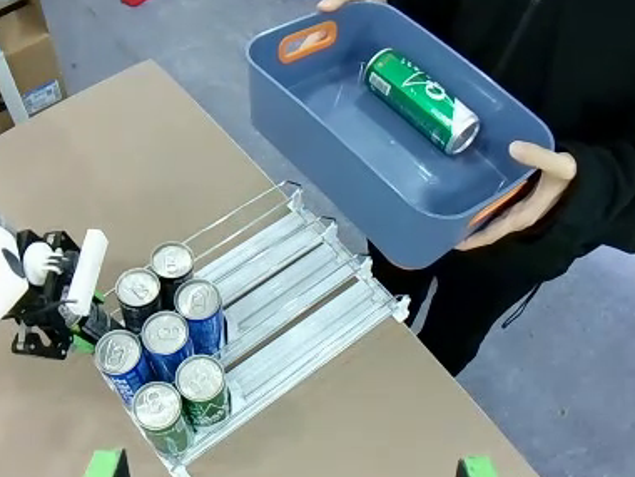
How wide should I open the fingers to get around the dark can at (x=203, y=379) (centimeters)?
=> 4.5 centimeters
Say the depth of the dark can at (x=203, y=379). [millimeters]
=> 619 millimeters
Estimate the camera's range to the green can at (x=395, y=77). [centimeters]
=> 62.7 centimeters
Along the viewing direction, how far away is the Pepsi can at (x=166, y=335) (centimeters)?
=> 63.9 centimeters
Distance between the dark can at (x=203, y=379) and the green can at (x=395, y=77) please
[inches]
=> 15.3 inches
